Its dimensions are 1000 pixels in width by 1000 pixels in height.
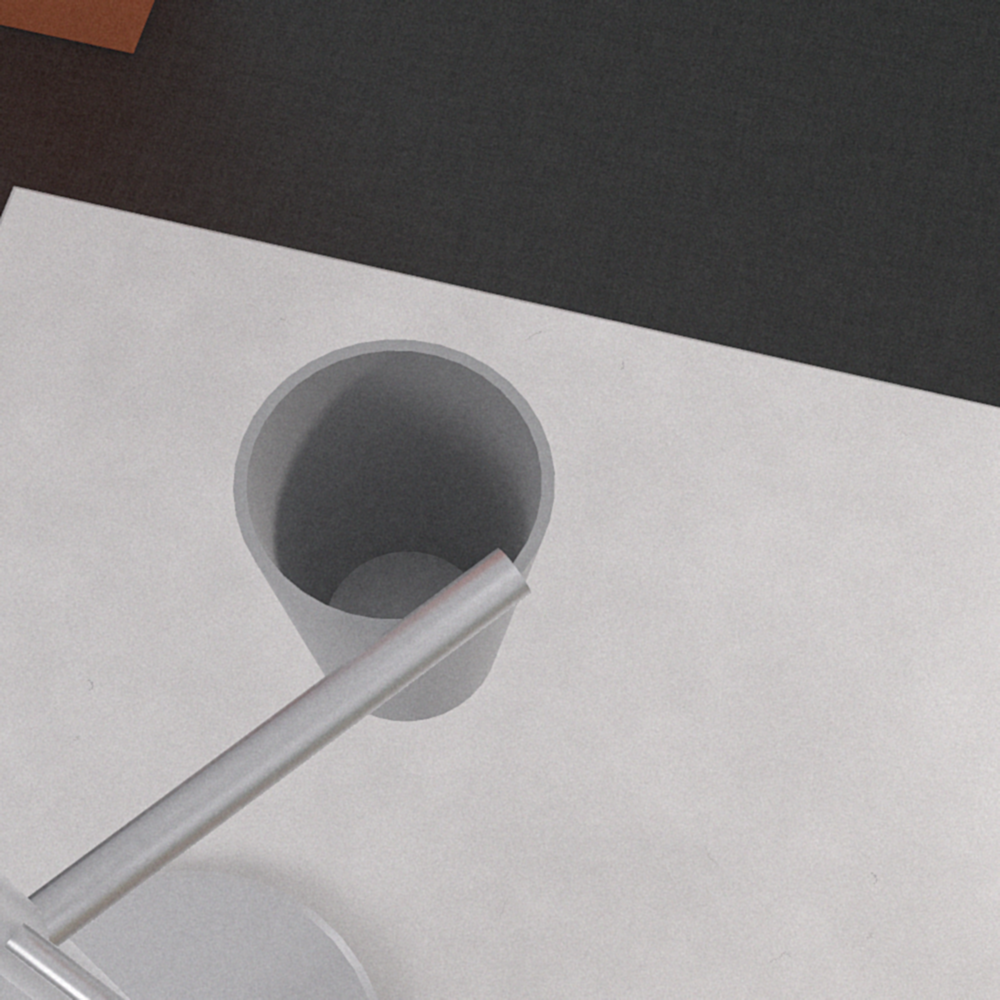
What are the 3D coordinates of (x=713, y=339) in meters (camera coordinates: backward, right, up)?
(-1.472, 0.167, 0.126)

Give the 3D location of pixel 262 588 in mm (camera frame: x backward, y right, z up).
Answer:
(-697, -88, -33)

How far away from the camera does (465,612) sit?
400mm

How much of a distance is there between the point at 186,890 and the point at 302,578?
19.6cm

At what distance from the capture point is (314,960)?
628 mm

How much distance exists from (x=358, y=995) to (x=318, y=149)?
1.023 m

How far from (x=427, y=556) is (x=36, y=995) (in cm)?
16.7

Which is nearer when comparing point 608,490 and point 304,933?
point 304,933

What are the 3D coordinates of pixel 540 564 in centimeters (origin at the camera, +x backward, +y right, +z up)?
(-70.2, 1.5, -2.4)

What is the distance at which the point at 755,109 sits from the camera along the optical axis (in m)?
1.560

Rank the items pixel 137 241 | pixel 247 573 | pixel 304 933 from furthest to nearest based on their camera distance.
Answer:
pixel 137 241 > pixel 247 573 > pixel 304 933

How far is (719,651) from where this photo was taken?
0.690 m

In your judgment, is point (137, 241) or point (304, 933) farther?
point (137, 241)

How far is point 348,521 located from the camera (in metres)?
0.499

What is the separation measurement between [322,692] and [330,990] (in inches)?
10.21

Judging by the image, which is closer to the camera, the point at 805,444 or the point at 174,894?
the point at 174,894

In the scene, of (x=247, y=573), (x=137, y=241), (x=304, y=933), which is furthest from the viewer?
(x=137, y=241)

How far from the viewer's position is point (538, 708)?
2.230 ft

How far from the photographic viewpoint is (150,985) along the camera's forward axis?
0.624m

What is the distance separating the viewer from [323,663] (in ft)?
1.555

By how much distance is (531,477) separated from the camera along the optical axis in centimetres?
43.9

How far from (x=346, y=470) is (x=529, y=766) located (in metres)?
0.224

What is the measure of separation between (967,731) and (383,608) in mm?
264
